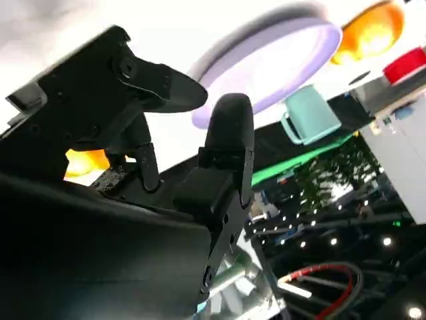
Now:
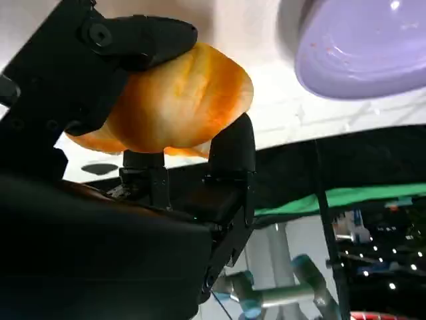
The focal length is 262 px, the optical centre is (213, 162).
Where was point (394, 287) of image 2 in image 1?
[304, 244]
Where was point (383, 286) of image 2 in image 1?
[295, 247]
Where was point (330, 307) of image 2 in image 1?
[260, 277]
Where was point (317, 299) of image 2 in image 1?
[248, 273]
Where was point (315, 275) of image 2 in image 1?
[241, 254]
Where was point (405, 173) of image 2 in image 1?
[279, 154]
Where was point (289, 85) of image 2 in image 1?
[186, 122]
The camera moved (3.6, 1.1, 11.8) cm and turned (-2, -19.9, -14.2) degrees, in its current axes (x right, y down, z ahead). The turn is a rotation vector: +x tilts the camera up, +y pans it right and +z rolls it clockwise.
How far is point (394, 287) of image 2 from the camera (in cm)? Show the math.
In image 1: (304, 244)
Lens distortion: small
Without the rotation = (304, 244) rotated by (2, 19.9, 14.2) degrees = (393, 285)
Shift in y = 285 - 287 = -2 px, too small to triangulate
Depth by eye: about 422.7 cm
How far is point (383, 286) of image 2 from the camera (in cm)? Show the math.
In image 1: (295, 247)
Lens distortion: small
Without the rotation = (295, 247) rotated by (2, 19.9, 14.2) degrees = (380, 284)
Shift in x = 380 - 383 = -3 px, too small to triangulate
Depth by eye: about 430.0 cm
